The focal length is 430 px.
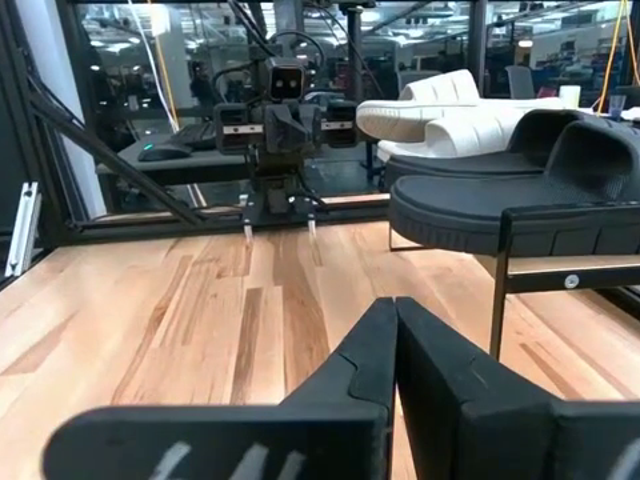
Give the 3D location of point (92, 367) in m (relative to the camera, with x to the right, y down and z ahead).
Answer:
(-0.210, 0.119, 0.417)

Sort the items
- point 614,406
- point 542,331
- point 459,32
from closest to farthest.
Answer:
point 614,406, point 542,331, point 459,32

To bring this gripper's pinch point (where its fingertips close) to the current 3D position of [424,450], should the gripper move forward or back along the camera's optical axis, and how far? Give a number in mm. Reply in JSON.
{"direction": "back", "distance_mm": 33}

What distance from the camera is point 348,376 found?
0.214ft

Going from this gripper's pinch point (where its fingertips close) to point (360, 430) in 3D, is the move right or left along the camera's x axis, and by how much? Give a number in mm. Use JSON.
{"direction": "left", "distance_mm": 17}

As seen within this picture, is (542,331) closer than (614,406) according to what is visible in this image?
No

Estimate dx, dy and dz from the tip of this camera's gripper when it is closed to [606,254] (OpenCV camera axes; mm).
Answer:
(133, -12, 110)

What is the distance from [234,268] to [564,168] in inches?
17.70

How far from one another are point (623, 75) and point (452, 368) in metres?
4.94

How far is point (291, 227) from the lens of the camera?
0.77 m

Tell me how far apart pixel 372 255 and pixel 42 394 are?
0.41 meters

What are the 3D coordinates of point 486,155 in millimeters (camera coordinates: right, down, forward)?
(144, -73, 361)

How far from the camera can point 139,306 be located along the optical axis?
0.53m

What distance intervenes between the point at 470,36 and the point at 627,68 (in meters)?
1.50

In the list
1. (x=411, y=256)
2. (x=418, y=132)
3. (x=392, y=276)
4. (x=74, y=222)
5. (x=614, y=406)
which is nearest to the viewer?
(x=614, y=406)

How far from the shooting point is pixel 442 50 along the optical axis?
397.1 cm

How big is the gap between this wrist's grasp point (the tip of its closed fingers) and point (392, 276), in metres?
0.46

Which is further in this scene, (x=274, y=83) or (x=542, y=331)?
(x=274, y=83)

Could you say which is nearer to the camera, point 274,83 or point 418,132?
point 418,132

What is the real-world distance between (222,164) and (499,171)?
2.919ft

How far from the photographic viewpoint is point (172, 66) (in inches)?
133.68

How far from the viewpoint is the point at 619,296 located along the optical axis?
1.514ft

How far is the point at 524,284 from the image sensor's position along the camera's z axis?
8.58 inches

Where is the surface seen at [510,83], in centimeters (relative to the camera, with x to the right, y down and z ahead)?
(168.9, -139.3, 369.2)

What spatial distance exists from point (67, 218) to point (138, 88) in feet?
10.42

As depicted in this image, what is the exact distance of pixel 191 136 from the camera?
4.321ft

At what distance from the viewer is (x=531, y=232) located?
0.701ft
